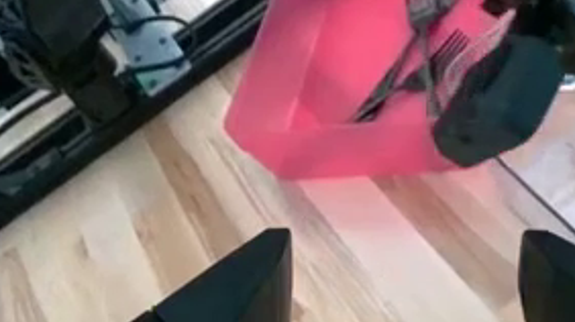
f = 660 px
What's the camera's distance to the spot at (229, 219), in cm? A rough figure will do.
53 cm, roughly.
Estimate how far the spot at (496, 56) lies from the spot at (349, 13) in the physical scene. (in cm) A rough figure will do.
Estimated: 41 cm.
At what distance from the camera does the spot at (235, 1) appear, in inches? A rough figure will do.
It's 27 in away.
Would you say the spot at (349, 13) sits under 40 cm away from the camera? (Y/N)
N
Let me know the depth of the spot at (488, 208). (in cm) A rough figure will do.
Depth: 43 cm.
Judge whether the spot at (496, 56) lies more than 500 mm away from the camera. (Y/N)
N
